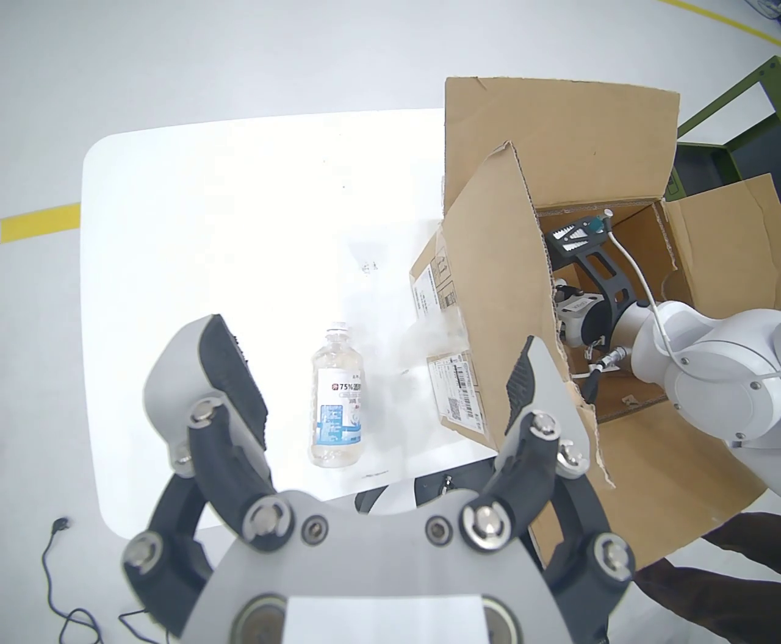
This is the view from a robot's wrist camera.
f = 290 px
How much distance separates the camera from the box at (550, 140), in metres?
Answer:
0.280 metres
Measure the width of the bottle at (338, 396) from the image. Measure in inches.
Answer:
2.5 inches
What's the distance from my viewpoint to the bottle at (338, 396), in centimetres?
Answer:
35.4 centimetres
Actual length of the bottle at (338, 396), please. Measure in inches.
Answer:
7.3 inches
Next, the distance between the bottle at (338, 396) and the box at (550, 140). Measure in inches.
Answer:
14.1 inches
